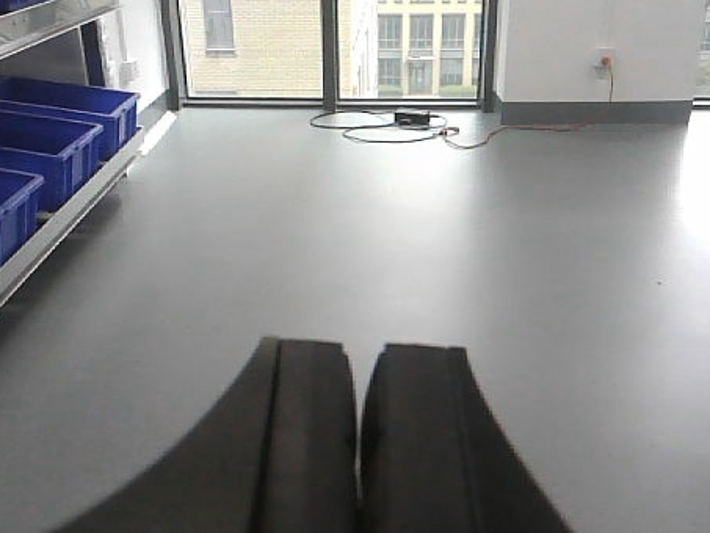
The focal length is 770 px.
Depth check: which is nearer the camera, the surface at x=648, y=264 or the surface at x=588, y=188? the surface at x=648, y=264
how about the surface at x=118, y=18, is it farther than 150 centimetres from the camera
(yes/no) yes
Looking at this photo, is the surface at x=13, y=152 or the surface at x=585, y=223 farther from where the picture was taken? the surface at x=585, y=223
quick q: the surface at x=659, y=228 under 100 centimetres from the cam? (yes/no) no
